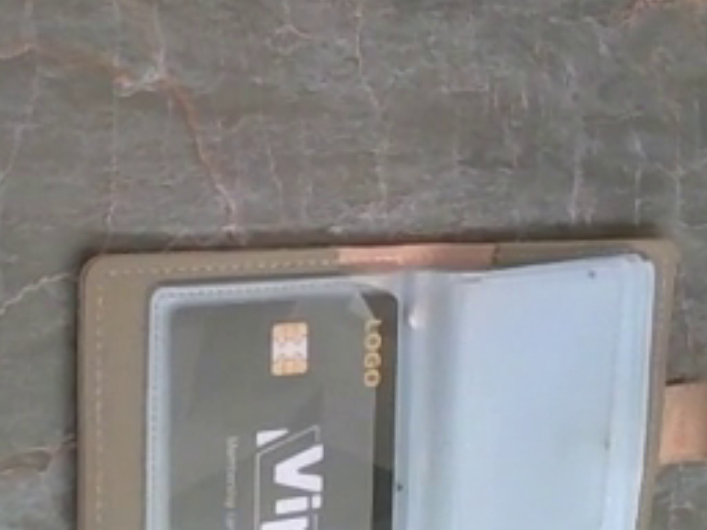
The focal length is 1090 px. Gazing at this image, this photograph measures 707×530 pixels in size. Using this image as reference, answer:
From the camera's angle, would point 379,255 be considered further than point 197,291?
Yes

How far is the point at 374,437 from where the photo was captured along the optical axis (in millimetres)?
245

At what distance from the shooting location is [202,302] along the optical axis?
0.733ft

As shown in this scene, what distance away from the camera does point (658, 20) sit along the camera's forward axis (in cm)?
28.4

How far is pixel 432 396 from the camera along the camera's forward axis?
0.824 ft

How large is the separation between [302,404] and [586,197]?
0.10m

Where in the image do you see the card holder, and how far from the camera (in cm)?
(374, 495), 24.7 cm

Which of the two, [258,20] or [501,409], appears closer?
[258,20]

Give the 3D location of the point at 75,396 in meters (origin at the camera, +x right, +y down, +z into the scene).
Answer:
(-0.056, 0.027, 0.217)

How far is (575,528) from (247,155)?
12.6cm

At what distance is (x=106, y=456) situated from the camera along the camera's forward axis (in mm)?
217

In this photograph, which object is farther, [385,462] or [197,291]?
[385,462]

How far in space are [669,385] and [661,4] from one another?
101mm

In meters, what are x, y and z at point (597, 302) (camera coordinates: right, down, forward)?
(0.058, 0.009, 0.269)

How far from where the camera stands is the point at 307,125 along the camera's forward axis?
9.27 inches

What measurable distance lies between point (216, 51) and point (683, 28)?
5.23 inches

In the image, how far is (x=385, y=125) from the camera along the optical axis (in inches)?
9.67

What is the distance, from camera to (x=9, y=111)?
0.662 ft
